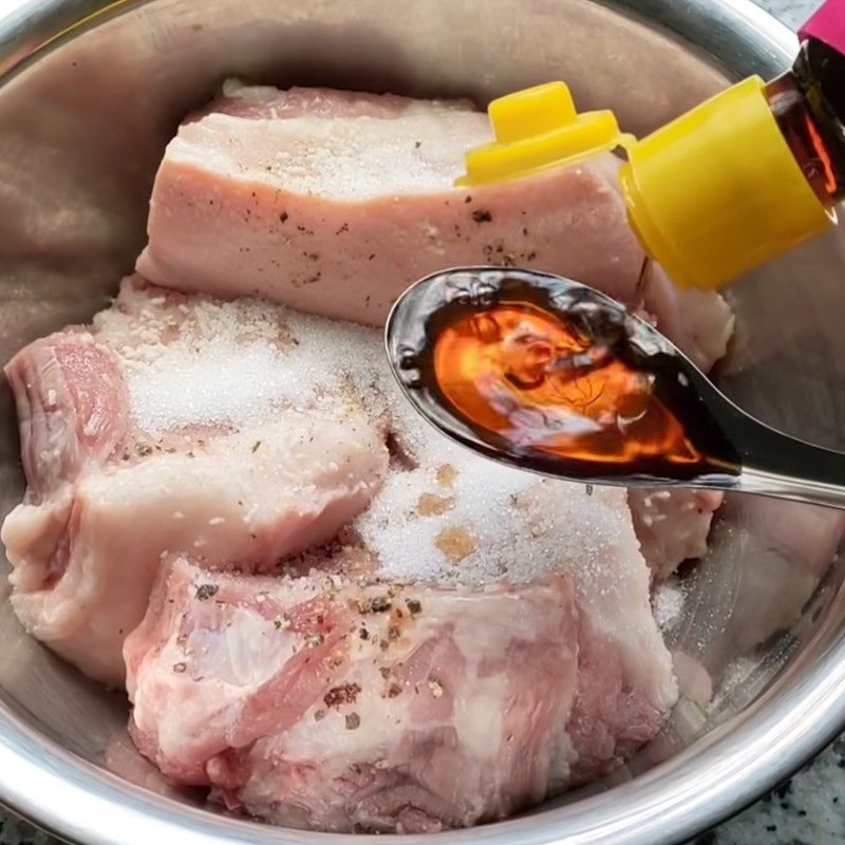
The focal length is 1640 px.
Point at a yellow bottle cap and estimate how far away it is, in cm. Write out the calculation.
Location: (720, 191)
Endpoints: (655, 259), (780, 130)
Apparent size = √((780 - 655)² + (259 - 130)²) = 180 px
Physical size ≈ 3.3 cm
Distance from the camera = focal length · physical size / apparent size = 1640 · 3.3 / 180 = 30.1 cm
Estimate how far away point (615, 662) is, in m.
0.326
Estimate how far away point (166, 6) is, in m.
0.374
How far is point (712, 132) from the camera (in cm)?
30.0
